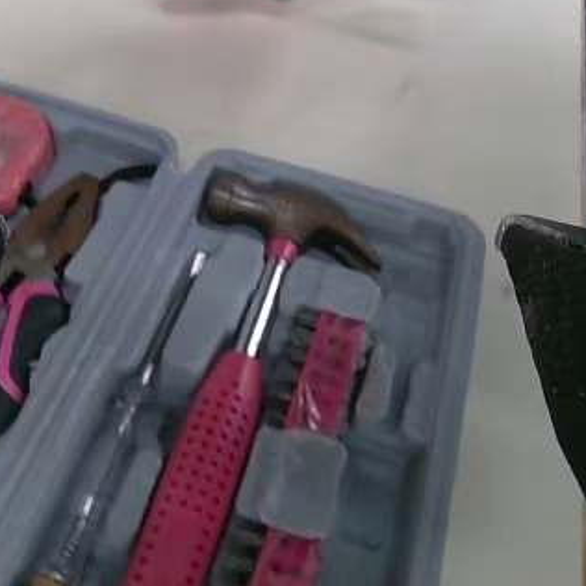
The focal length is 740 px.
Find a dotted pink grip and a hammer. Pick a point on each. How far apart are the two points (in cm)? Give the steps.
Dotted pink grip: pixel (201, 477), depth ≈ 22.0 cm
Hammer: pixel (295, 221), depth ≈ 28.6 cm
Gap across the image ≈ 8.3 cm
Depth gap = 28.6 − 22.0 = 6.6 cm
Straight-line distance = √(gap across the image² + depth gap²) = √(8.3² + 6.6²) = 10.6 cm
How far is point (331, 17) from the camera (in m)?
0.413
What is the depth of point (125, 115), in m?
0.349
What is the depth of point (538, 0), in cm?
43.8
